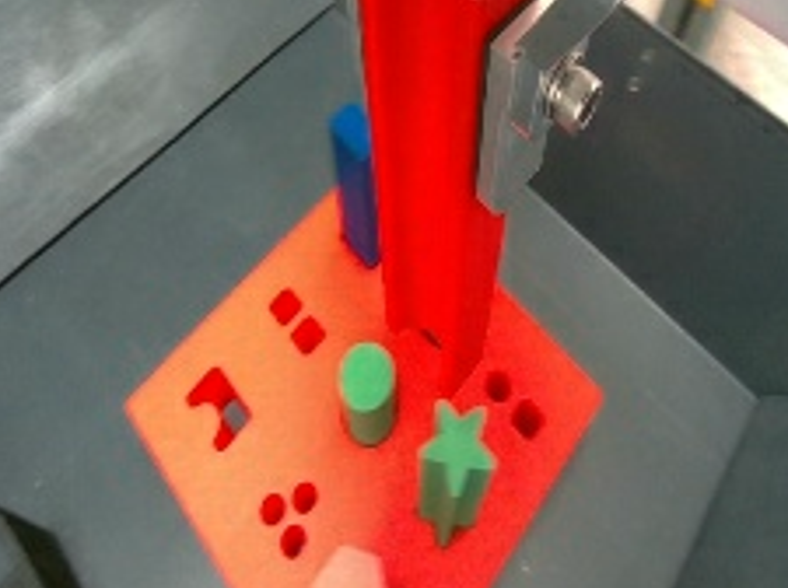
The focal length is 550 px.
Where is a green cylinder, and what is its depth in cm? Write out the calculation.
Location: (369, 397)
Edges: (341, 395), (394, 395)
Size in the image = 394 - 341 = 53 px
Actual size ~ 3.1 cm
Depth = focal length * actual size / size in the image = 550 * 3.1 / 53 = 32.2 cm
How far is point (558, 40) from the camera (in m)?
0.114
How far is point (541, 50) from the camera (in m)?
0.113
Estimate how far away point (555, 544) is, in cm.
37.8
